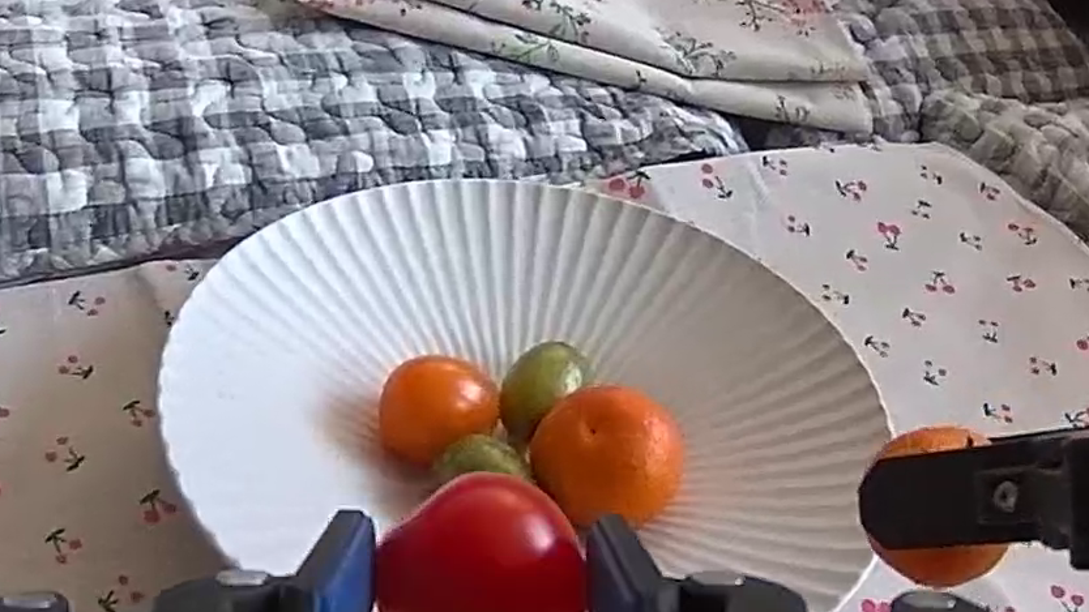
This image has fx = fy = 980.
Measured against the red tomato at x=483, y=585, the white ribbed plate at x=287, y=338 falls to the left in the image.
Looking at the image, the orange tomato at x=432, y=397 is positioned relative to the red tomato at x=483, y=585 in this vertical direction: up.
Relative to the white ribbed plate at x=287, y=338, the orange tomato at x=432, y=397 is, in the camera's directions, 4.6 centimeters right, 1.6 centimeters down and 1.8 centimeters back.
